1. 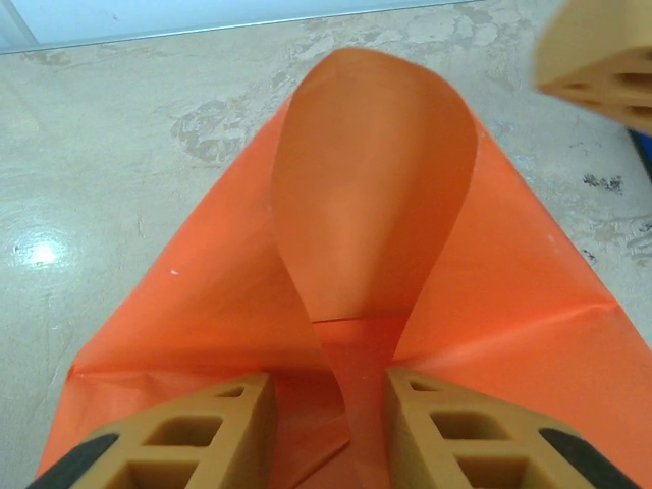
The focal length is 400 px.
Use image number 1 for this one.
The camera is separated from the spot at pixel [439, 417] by 7.1cm.
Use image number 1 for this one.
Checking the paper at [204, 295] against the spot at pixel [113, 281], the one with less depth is the paper at [204, 295].
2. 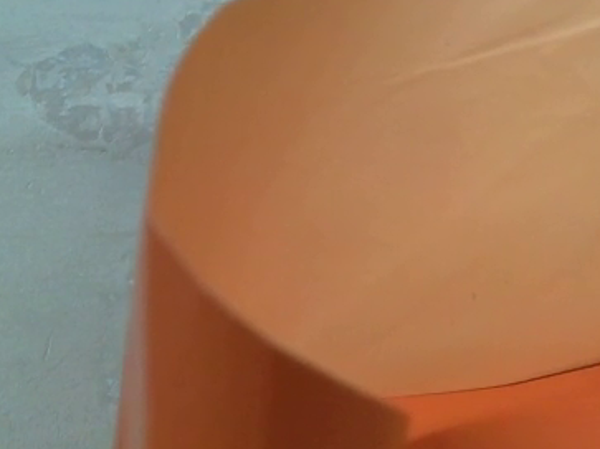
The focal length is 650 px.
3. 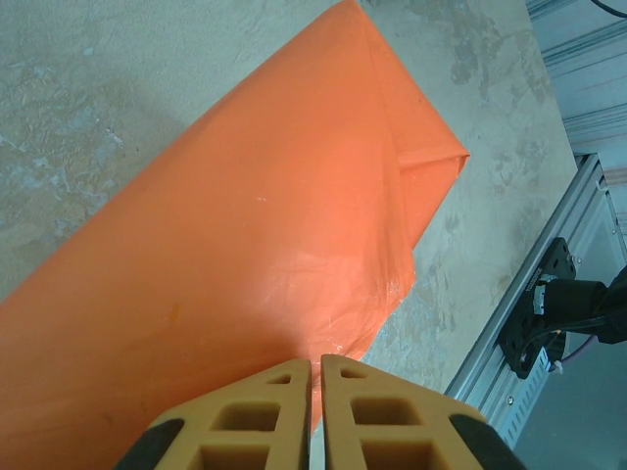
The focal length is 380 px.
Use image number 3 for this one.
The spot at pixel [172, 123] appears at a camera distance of 22.9cm.
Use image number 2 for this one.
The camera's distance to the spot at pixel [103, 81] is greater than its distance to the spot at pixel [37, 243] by 7.2cm.
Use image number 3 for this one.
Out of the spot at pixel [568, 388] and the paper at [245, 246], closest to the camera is the paper at [245, 246].
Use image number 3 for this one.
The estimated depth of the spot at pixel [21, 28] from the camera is 18.7cm.
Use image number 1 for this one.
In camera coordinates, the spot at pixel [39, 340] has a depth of 25.3cm.
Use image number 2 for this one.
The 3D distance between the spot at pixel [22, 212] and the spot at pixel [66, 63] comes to 10.6cm.
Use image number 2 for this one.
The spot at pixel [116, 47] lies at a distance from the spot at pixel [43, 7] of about 5.3cm.
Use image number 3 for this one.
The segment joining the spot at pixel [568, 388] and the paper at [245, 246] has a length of 61.6cm.
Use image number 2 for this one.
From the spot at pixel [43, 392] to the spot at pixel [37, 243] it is 7.0cm.
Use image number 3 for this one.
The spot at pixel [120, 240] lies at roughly 7.5cm from the camera.
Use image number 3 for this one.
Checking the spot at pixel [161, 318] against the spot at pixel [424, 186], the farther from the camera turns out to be the spot at pixel [424, 186].
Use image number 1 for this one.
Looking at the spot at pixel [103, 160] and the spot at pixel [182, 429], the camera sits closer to the spot at pixel [182, 429].
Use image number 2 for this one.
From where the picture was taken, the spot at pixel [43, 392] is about 23.4cm away.
